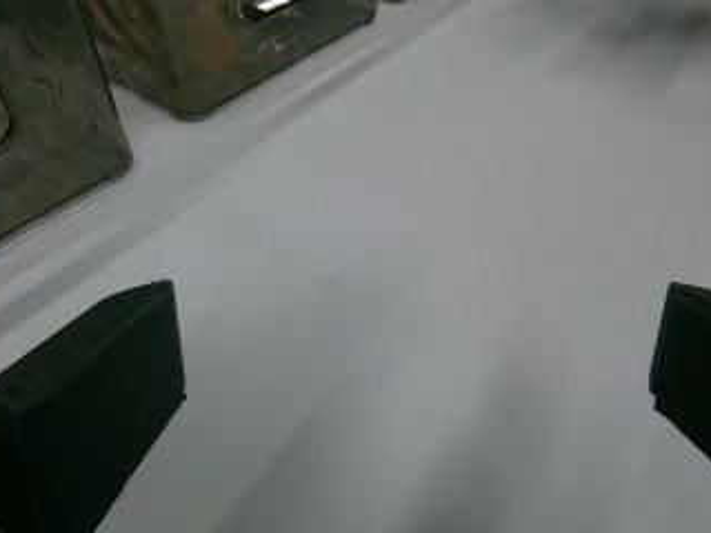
[INFO] camera depth of pixel (278, 47): 23.3 cm.
[INFO] nearest to cam (pixel (7, 263)|pixel (476, 65)): Pixel (7, 263).
[INFO] which nearer pixel (667, 458) vs pixel (192, 152): Pixel (667, 458).
[INFO] pixel (476, 65) to pixel (205, 327) dist: 21.3 cm.
[INFO] depth of pixel (205, 327): 15.1 cm.
